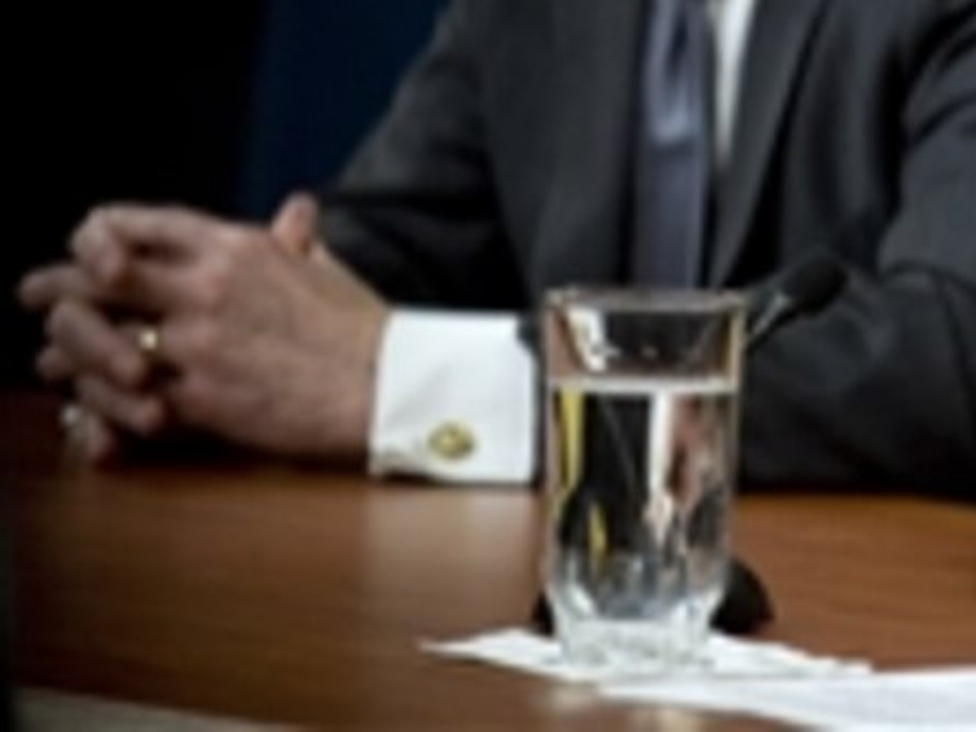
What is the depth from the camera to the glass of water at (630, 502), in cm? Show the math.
Edge pixels: (642, 289), (642, 667)
Real size across the line of sight ≈ 18.8 cm
Apparent size = 667 - 289 = 378 px
Focal length ≈ 8130 px
Depth = focal length × real size / apparent size = 8130 × 18.8 / 378 = 404.3 cm
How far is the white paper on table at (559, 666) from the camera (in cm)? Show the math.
Edge pixels: (429, 652), (864, 663)
Real size across the line of sight ≈ 22.0 cm
Apparent size = √((864 - 429)² + (663 - 652)²) = 435 px
Depth = focal length × real size / apparent size = 8130 × 22.0 / 435 = 411.2 cm
